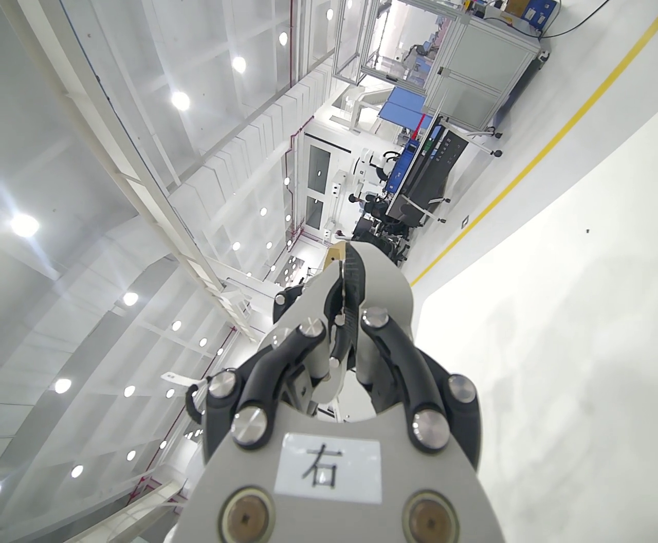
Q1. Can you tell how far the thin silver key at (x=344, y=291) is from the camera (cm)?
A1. 13.5

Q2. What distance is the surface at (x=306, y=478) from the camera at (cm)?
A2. 5.7

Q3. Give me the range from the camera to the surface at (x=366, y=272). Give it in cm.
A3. 11.9

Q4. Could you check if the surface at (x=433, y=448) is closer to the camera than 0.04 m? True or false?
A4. false

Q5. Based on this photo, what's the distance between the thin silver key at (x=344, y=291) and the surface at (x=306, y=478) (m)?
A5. 0.087

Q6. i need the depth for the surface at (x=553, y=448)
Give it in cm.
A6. 22.0

